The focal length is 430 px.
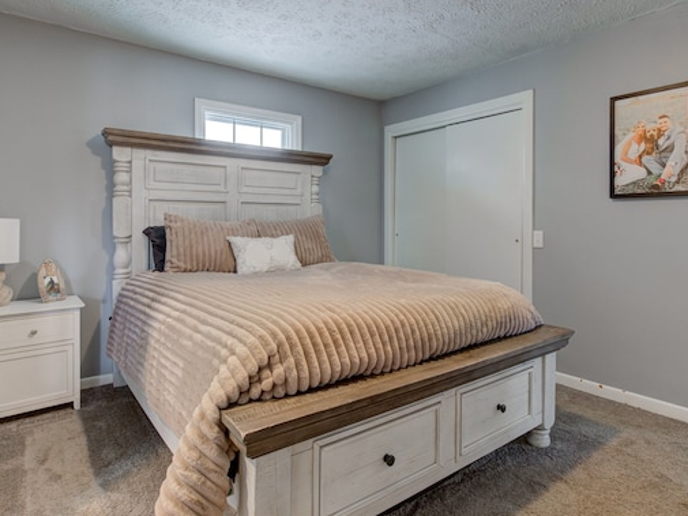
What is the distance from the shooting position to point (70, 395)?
2.47 meters

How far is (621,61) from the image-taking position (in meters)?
2.51

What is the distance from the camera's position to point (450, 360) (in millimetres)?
1623

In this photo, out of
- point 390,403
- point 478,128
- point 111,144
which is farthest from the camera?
point 478,128

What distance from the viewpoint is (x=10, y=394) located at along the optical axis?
2310 millimetres

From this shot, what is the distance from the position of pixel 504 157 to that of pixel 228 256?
215cm

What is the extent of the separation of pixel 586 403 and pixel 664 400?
1.32ft

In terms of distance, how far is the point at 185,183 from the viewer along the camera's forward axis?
3.07 m

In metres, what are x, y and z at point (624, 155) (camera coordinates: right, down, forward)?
(1.70, -0.62, 2.50)

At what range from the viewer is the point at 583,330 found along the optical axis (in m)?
2.77

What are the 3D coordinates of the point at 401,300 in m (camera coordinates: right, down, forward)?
(0.22, 0.16, 1.65)

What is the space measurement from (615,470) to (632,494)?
173 mm

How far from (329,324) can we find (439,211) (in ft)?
8.78

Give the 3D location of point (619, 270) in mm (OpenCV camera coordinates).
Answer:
(1703, 74, 2587)

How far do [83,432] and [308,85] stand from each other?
302cm

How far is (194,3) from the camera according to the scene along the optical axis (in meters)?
2.38

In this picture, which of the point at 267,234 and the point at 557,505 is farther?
the point at 267,234

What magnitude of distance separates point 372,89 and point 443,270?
1.77 meters

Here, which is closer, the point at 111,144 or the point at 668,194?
the point at 668,194

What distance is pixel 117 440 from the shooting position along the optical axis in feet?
6.99

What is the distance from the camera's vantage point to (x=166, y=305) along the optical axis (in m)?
1.89

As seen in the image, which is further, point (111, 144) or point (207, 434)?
point (111, 144)

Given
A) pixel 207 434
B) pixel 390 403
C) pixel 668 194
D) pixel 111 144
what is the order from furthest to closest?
pixel 111 144 → pixel 668 194 → pixel 390 403 → pixel 207 434
